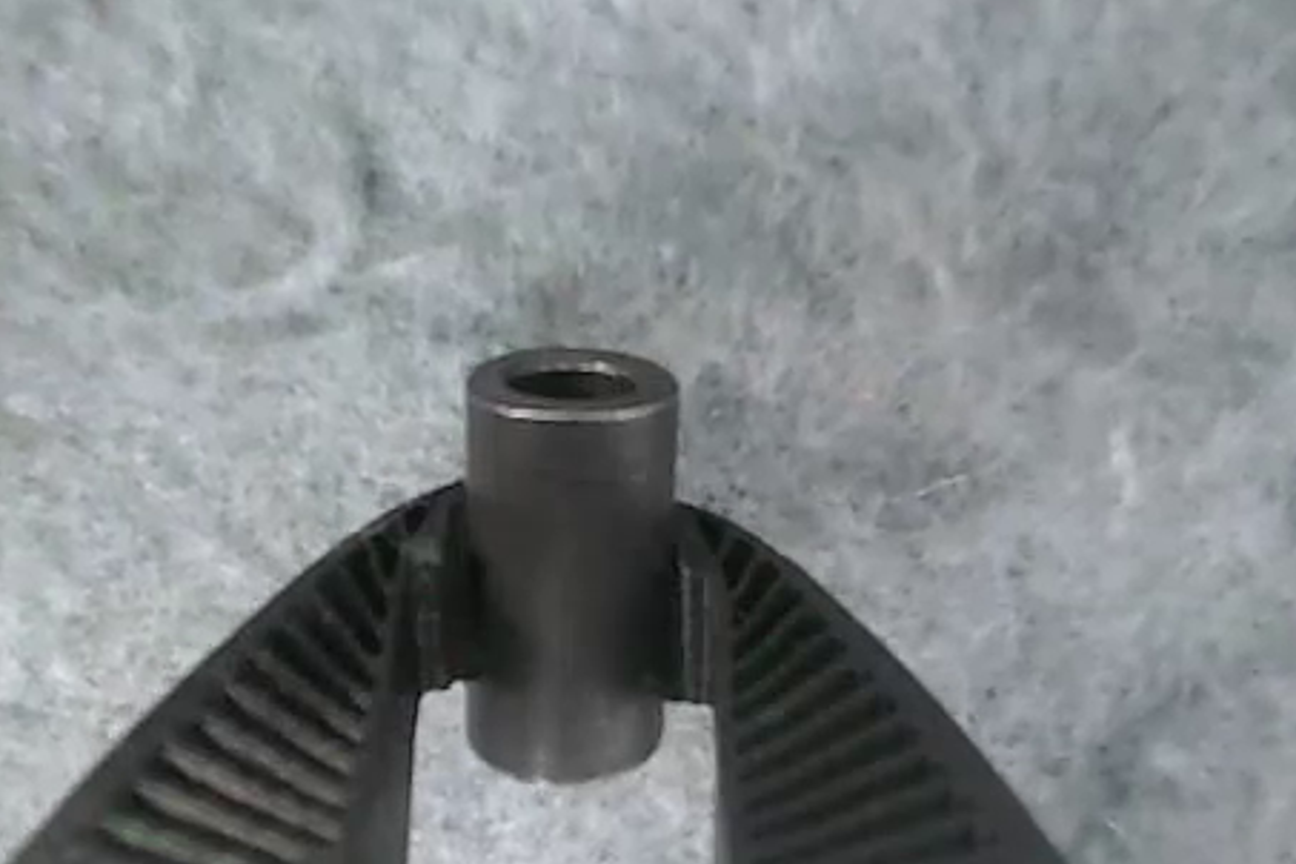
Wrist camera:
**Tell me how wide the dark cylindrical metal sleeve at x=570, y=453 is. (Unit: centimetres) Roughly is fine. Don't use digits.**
Two centimetres.

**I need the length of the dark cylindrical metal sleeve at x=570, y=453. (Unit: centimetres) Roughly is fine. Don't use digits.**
Four centimetres.

